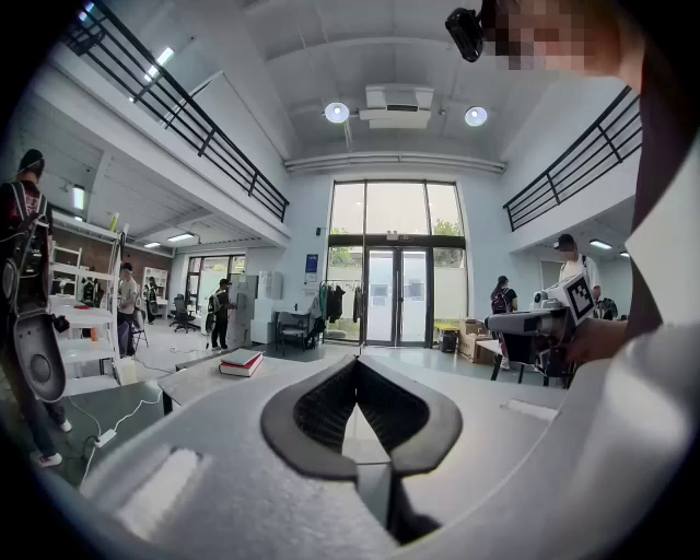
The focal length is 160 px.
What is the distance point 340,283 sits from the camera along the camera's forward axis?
3.854 meters

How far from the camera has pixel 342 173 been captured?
13.527ft

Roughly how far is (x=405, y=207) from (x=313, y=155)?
3.044m

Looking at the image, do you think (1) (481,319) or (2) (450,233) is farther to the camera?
(2) (450,233)

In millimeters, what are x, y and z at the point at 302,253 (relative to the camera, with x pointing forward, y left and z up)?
(3924, 1234, 542)

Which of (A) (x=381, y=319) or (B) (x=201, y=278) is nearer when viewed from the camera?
(A) (x=381, y=319)

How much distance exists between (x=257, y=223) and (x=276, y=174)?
1.762 m

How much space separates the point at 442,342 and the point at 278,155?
6.134 m

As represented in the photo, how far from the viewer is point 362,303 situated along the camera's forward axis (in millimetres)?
3655

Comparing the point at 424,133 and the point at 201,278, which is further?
the point at 201,278

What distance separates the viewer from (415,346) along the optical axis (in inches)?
140.45

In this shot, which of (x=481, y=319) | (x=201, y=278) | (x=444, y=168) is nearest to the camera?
(x=481, y=319)

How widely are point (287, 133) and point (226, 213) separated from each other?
3.109m

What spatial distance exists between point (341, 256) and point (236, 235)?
285.1 centimetres

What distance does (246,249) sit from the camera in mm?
4179

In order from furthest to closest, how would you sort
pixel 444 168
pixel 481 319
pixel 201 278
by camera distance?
pixel 201 278 > pixel 444 168 > pixel 481 319

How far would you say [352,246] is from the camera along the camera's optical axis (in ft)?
13.391

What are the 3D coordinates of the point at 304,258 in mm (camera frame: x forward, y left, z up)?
(3898, 1168, 404)

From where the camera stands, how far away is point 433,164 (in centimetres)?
367.2

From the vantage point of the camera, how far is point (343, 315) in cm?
389.9

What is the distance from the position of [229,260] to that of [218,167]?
3351mm

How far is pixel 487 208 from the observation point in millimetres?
3424

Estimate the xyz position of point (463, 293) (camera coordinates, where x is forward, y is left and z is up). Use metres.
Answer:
(3.585, -2.694, -0.452)
